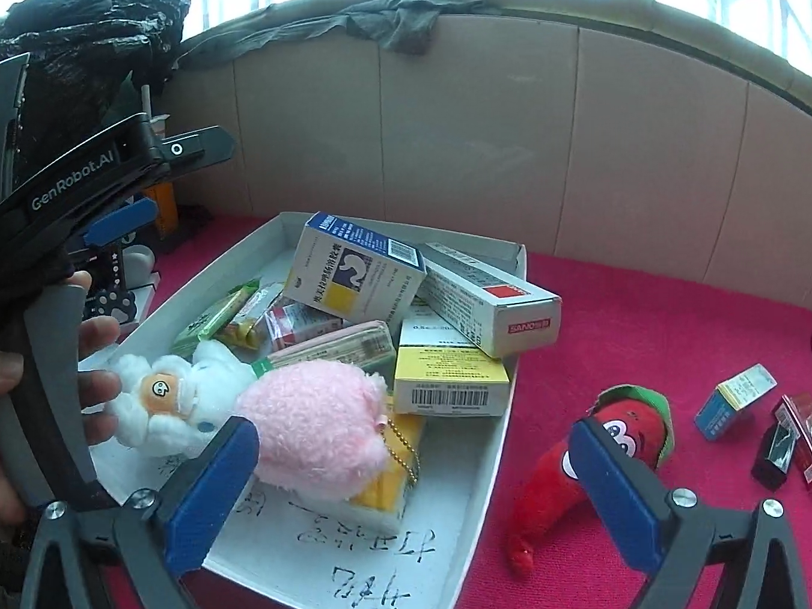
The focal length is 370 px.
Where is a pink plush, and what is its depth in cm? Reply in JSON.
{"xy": [315, 433], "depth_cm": 13.3}
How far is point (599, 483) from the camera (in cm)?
8.3
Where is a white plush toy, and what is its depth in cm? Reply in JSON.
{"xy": [170, 391], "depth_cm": 15.8}
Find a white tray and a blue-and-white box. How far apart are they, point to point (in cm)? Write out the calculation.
White tray: at (481, 511), depth ≈ 13.4 cm
Blue-and-white box: at (351, 273), depth ≈ 22.6 cm
Offset across the image ≈ 12.4 cm
Depth offset = 22.6 - 13.4 = 9.2 cm
Straight-line distance = √(offset across the image² + depth offset²) = √(12.4² + 9.2²) = 15.4 cm
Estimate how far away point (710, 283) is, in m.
0.340
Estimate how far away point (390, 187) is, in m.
0.401
